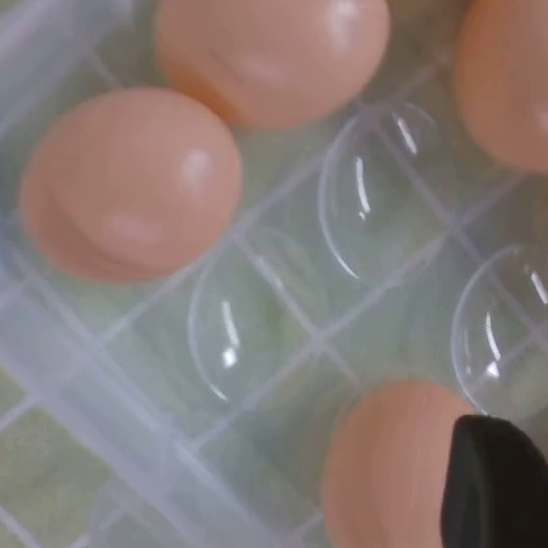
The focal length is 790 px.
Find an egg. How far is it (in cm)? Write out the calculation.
Location: (274, 58)
Endpoints: (158, 56), (382, 56)
Apparent span = 382 − 158 = 224 px
Real span ≈ 5.2 cm
Distance from the camera = focal length × real span / apparent span = 790 × 5.2 / 224 = 18.3 cm
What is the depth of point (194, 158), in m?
0.172
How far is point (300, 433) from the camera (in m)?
0.225
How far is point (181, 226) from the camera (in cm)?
17.2
